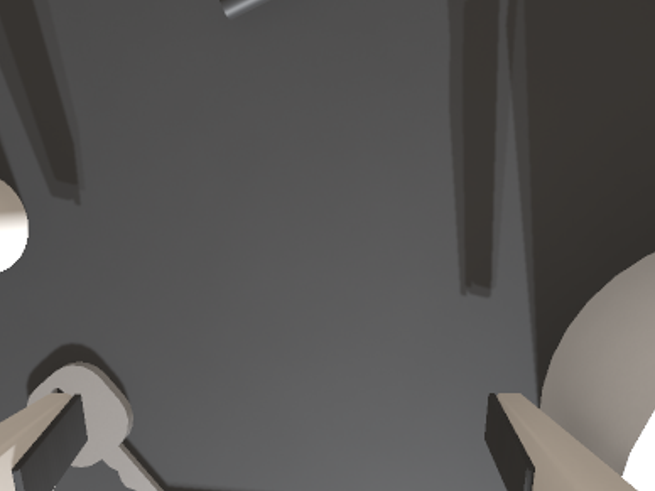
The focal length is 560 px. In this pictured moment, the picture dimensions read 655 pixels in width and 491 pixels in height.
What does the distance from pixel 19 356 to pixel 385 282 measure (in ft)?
0.34

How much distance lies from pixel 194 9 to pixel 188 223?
0.170 ft

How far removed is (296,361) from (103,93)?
83mm

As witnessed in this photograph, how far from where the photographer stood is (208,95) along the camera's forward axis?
5.46 inches

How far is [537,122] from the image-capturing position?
0.13 meters

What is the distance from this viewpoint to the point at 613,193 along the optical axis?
0.13 m

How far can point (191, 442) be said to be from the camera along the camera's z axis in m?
0.15

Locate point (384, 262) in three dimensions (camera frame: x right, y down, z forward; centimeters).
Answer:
(1.4, 0.4, 13.8)

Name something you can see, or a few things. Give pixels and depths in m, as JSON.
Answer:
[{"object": "key", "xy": [107, 431], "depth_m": 0.150}]

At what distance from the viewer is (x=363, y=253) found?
138mm

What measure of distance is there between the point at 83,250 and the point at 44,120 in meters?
0.03

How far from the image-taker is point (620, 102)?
12.6 centimetres

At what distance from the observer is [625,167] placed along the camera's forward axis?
0.13 m

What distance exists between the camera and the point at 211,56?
0.14 meters

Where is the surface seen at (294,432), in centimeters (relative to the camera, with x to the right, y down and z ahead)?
(-0.9, 5.0, 14.6)
